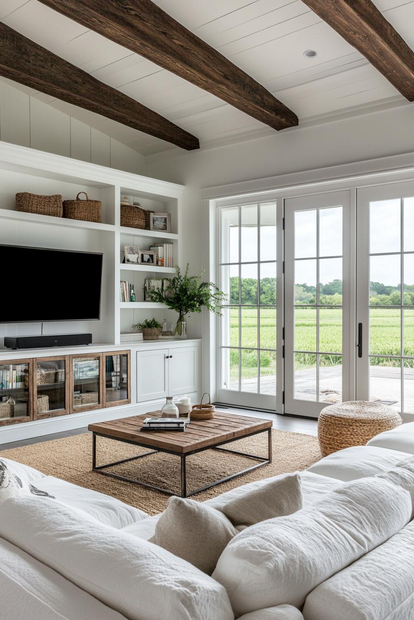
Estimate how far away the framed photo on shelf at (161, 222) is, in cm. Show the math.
Endpoints: (149, 222), (170, 222)
Real size ≈ 24.0 cm
Size in the image = 170 - 149 = 21 px
Focal length ≈ 520 px
Depth = focal length × real size / size in the image = 520 × 24.0 / 21 = 594.3 cm
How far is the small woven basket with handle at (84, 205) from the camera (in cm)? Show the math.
Endpoints: (63, 207), (101, 207)
Real size ≈ 37.5 cm
Size in the image = 101 - 63 = 38 px
Depth = focal length × real size / size in the image = 520 × 37.5 / 38 = 513.2 cm
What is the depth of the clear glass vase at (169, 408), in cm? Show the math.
Endpoints: (169, 396), (169, 418)
Real size ≈ 14.9 cm
Size in the image = 418 - 396 = 22 px
Depth = focal length × real size / size in the image = 520 × 14.9 / 22 = 352.2 cm
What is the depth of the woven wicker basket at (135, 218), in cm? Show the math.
Endpoints: (120, 217), (147, 217)
Real size ≈ 29.0 cm
Size in the image = 147 - 120 = 27 px
Depth = focal length × real size / size in the image = 520 × 29.0 / 27 = 558.5 cm
